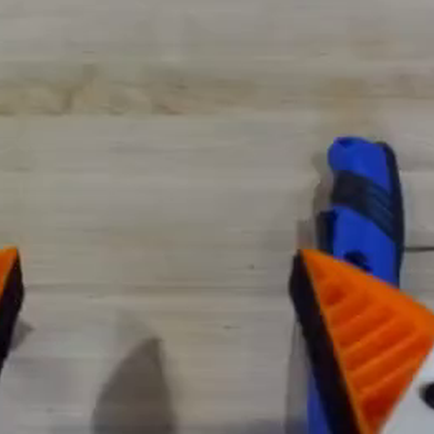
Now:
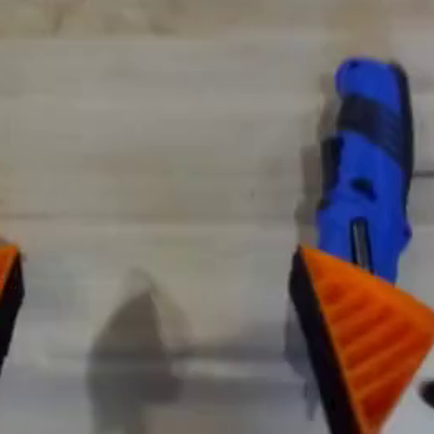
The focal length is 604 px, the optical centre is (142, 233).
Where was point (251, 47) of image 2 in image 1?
[249, 127]
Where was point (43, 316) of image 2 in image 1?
[49, 391]
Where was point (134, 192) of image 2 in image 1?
[138, 264]
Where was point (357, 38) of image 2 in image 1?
[347, 120]
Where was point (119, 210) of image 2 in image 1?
[123, 281]
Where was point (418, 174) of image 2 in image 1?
[409, 248]
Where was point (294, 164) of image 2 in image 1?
[291, 238]
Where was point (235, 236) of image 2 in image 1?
[235, 308]
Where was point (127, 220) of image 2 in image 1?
[131, 291]
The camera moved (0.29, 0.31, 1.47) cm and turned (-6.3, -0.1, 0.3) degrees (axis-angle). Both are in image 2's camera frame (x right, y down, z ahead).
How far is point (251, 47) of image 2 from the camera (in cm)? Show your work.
Same point in image 1: (249, 127)
Lens distortion: small
Without the rotation = (249, 127) rotated by (6.3, 0.1, -0.3) degrees = (252, 56)
Parallax in y = 56 - 47 = 9 px, too small to triangulate
Estimated depth ≈ 41.7 cm
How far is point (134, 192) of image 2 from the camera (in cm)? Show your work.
Same point in image 1: (138, 264)
Lens distortion: small
Without the rotation = (138, 264) rotated by (6.3, 0.1, -0.3) degrees = (139, 198)
Parallax in y = 198 - 192 = 6 px, too small to triangulate
Estimated depth ≈ 40.0 cm
